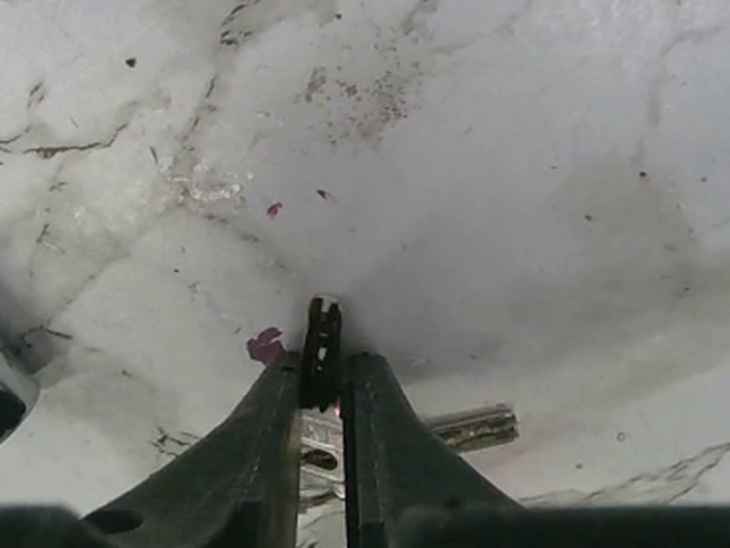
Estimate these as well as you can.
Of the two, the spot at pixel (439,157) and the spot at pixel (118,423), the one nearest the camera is the spot at pixel (439,157).
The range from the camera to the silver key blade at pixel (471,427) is 15.7 cm.
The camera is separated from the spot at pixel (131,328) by 14.8 cm.
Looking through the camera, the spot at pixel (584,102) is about 12.1 cm away.
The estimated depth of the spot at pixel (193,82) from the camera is 12.2 cm.
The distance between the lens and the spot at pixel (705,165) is 12.6 cm.
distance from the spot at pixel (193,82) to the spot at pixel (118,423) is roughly 7.7 cm
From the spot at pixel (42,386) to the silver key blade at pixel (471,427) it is 8.7 cm.
